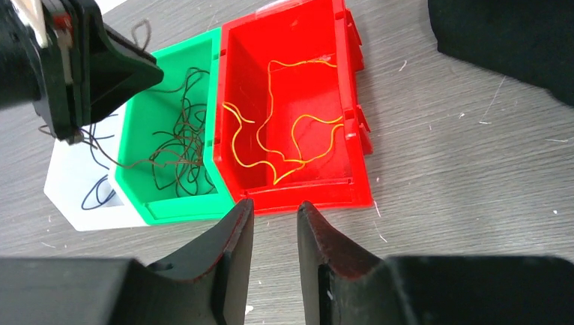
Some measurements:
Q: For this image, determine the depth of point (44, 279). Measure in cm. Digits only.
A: 3.2
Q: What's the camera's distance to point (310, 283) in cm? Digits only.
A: 9.1
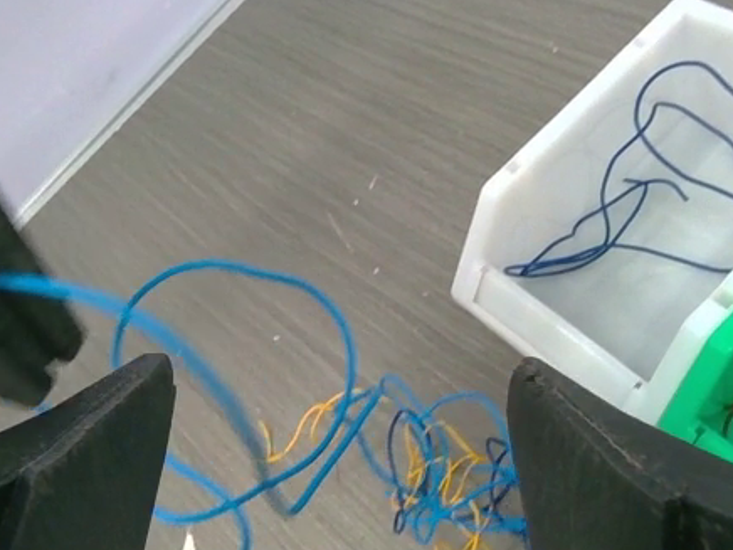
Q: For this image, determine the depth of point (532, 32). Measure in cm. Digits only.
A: 49.0
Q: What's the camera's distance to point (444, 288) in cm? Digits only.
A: 41.9
